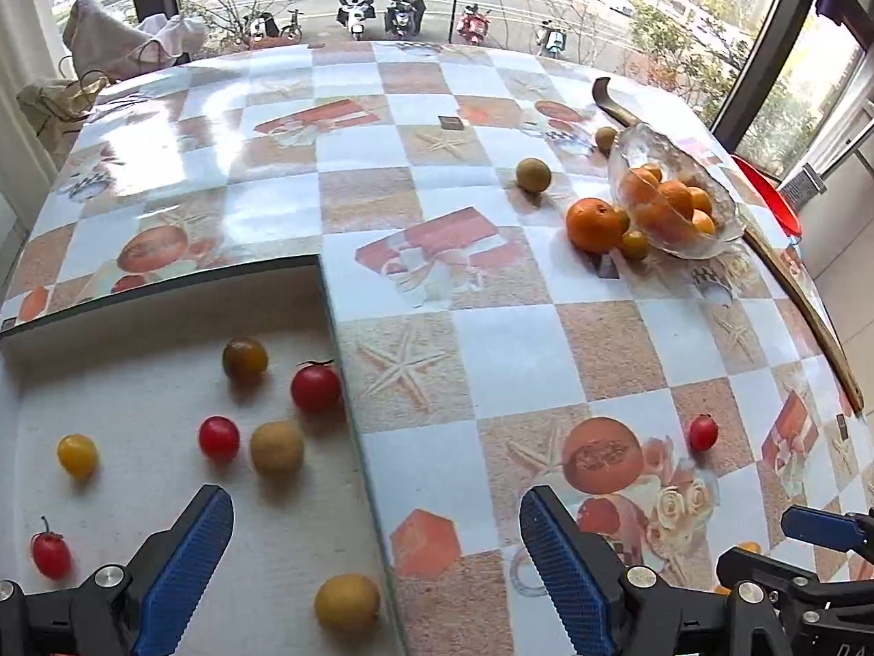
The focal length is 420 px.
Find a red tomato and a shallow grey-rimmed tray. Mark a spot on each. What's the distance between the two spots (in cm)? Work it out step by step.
Red tomato: pixel (315, 386), depth: about 18.6 cm
Shallow grey-rimmed tray: pixel (290, 321), depth: about 22.0 cm
Difference in the image plane: about 3.8 cm
Depth difference = 22.0 - 18.6 = 3.4 cm
Distance = sqrt(difference in the image plane^2 + depth difference^2) = sqrt(3.8^2 + 3.4^2) = 5.1 cm
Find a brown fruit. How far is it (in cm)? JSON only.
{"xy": [347, 603], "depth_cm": 14.5}
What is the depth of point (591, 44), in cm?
224.1
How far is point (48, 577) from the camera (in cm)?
14.2
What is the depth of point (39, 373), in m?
0.201
